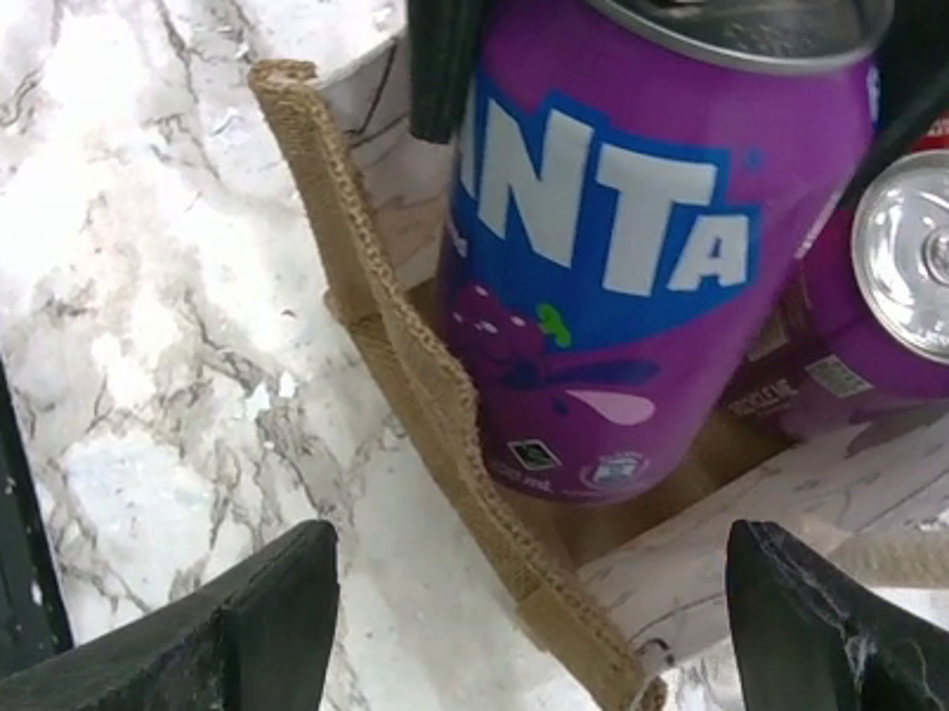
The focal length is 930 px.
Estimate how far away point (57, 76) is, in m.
0.310
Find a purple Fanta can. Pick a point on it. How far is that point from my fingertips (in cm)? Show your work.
Where the fingertips would meet: at (533, 536), depth ~ 14.9 cm
Purple Fanta can: at (643, 206), depth ~ 13.2 cm
Forward = object depth - fingertip depth = 13.2 - 14.9 = -1.7 cm
Right of the fingertips ~ 1.6 cm
Down from the fingertips ~ -4.9 cm
Straight-line distance = sqrt(forward**2 + right**2 + down**2) = sqrt((-1.7)**2 + 1.6**2 + (-4.9)**2) = 5.4 cm
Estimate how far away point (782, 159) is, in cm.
13.0
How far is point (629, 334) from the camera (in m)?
0.152
